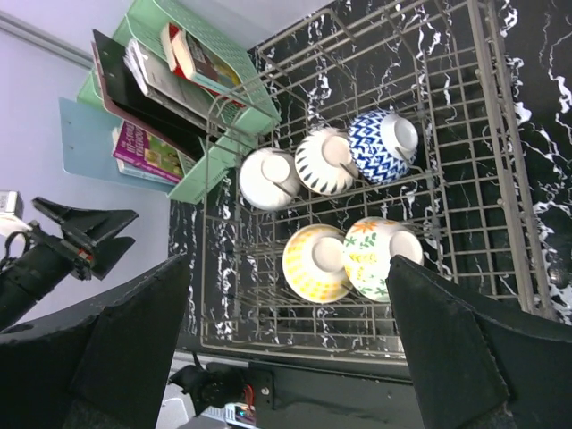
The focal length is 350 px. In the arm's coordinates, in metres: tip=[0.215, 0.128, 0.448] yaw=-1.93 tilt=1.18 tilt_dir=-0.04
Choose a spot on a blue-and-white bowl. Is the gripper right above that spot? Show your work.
Blue-and-white bowl: pixel (378, 133)
Spot straight below the gripper: (481, 279)
Gap right in the image ≈ -0.085 m
Gap up in the image ≈ 0.199 m
Image right, in the arm's axes = (cos(yaw), sin(yaw)) = (cos(-1.93), sin(-1.93)) = (-0.352, -0.936)
Image up, in the arm's axes = (-sin(yaw), cos(yaw)) = (0.936, -0.352)
Move = gap right × image right + gap up × image up = -0.085 × (-0.352, -0.936) + 0.199 × (0.936, -0.352) = (0.216, 0.010) m
New position = tip + move = (0.215, 0.128) + (0.216, 0.010) = (0.431, 0.138) m
Distance to move = √(0.216² + 0.010²) = 0.216 m
Lined up (within 0.02 m)? 0.216 ≥ 0.02, so no
